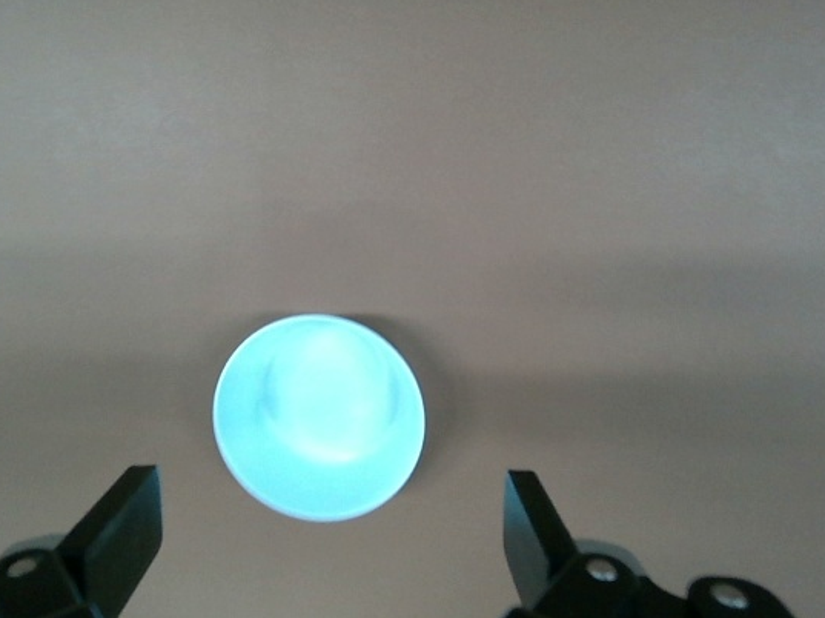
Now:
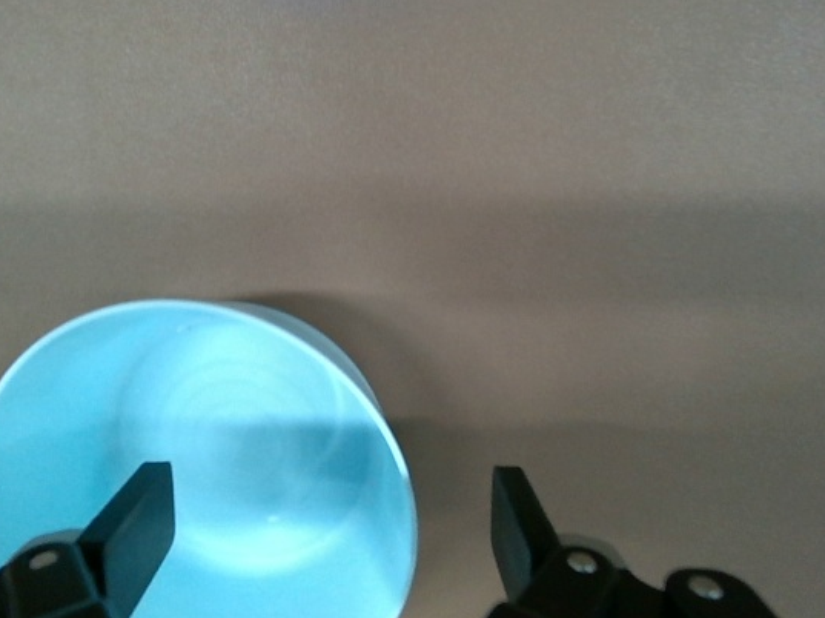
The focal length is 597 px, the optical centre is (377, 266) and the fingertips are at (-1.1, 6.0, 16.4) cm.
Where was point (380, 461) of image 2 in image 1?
[407, 400]
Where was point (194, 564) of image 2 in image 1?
[301, 458]
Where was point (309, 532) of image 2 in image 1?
[362, 440]
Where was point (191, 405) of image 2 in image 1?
[305, 371]
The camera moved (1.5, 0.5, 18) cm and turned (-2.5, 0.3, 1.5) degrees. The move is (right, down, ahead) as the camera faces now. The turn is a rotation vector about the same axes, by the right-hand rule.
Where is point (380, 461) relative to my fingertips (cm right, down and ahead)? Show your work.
In image 1: (407, 400)
Lens distortion: small
Without the rotation = (407, 400) rotated by (2.5, -0.3, -1.5) degrees = (407, 372)
Parallax in y = 372 - 461 = -89 px
Pixels from centre = 372 - 266 = 106 px
Depth = (focal length · move down - pixels from centre · move ahead) / parallax = (597 · 0.5 - 106 · 18) / (-89) = (298.5 - 1908) / (-89) = -1609.5 / (-89) = 18.1 cm
Right of the camera = (x - centre x) · depth / focal length = (380 - 377) · 18.1 / 597 = 0.1 cm
Down from the camera = (y - centre y) · depth / focal length = (461 - 266) · 18.1 / 597 = 5.9 cm
From the fingertips = (right, down, depth) - fingertips = (0.1, 5.9, 18.1) - (-1.1, 6.0, 16.4) = (1.2, -0.1, 1.7) cm
Between the fingers? no
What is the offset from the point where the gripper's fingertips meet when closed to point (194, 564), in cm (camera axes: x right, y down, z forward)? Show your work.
In image 1: (301, 458)
Lens distortion: small
Without the rotation = (301, 458) rotated by (2.5, -0.3, -1.5) degrees = (303, 432)
Parallax in y = 432 - 564 = -132 px
Pixels from centre = 432 - 266 = 166 px
Depth = (focal length · move down - pixels from centre · move ahead) / parallax = (597 · 0.5 - 166 · 18) / (-132) = (298.5 - 2988) / (-132) = -2689.5 / (-132) = 20.4 cm
Right of the camera = (x - centre x) · depth / focal length = (194 - 377) · 20.4 / 597 = -6.3 cm
Down from the camera = (y - centre y) · depth / focal length = (564 - 266) · 20.4 / 597 = 10.2 cm
From the fingertips = (right, down, depth) - fingertips = (-6.3, 10.2, 20.4) - (-1.1, 6.0, 16.4) = (-5.2, 4.2, 4.0) cm
Between the fingers? no
